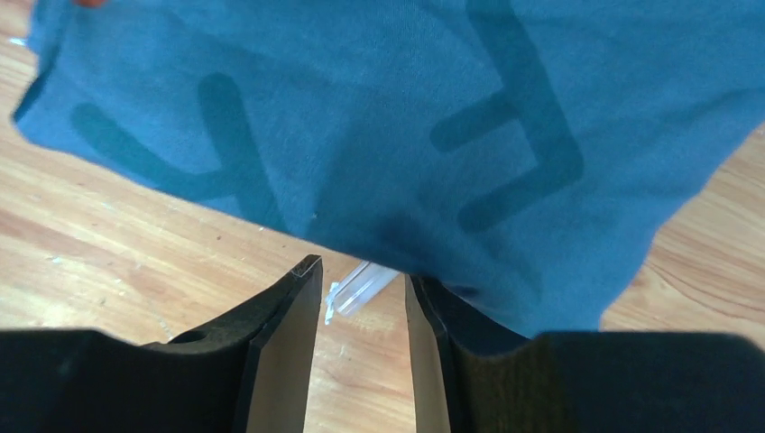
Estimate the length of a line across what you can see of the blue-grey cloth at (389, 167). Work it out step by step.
Real size: about 16.8 cm
Edge pixels: (108, 167), (715, 167)
Apparent size = 715 - 108 = 607 px
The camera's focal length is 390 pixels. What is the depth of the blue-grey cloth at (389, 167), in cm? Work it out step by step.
Depth = focal length * real size / apparent size = 390 * 16.8 / 607 = 10.8 cm
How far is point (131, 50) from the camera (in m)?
0.097
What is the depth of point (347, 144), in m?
0.102
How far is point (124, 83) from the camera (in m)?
0.098
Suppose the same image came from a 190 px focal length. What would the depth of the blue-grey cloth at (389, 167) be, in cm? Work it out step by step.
Depth = focal length * real size / apparent size = 190 * 16.8 / 607 = 5.3 cm
